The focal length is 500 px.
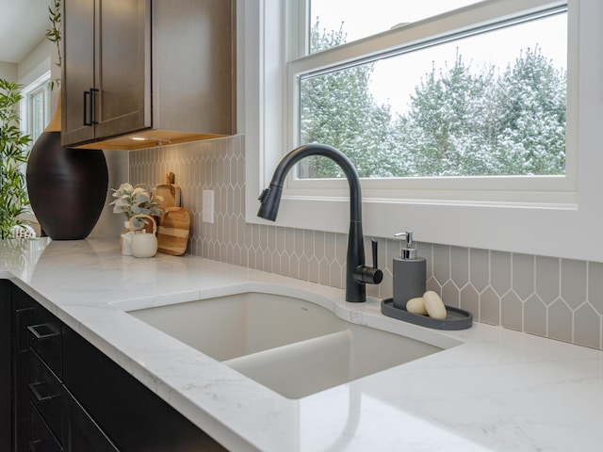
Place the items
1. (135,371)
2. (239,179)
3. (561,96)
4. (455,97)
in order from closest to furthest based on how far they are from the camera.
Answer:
(135,371) < (561,96) < (455,97) < (239,179)

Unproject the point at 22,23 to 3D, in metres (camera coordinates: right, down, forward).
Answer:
(-2.56, -1.86, 4.59)

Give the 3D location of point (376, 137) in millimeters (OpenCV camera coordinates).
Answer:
(215, -256, 1441)

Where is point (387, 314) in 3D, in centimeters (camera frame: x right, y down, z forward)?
(19, 20, 111)

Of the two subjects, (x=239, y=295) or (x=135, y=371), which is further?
(x=239, y=295)

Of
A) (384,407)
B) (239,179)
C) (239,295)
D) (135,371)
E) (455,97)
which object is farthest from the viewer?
(239,179)

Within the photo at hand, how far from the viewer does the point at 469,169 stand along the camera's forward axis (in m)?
1.20

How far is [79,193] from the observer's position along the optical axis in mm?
2541

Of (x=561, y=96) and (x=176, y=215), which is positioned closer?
(x=561, y=96)

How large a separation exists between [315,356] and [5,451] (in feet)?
4.59

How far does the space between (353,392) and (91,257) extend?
162 centimetres

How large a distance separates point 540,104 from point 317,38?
0.82 meters

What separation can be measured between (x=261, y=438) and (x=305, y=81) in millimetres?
1330

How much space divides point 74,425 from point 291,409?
2.35ft

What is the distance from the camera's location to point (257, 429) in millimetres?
581

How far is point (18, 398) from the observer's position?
1.71 m

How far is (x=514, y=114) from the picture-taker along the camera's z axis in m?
1.11

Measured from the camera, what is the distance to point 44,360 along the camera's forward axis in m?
1.37

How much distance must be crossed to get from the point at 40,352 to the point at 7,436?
2.03 ft

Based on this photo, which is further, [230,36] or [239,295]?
[230,36]

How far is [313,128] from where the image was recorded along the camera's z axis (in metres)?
1.65

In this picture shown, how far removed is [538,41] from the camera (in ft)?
3.50

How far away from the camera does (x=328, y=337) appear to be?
113 cm
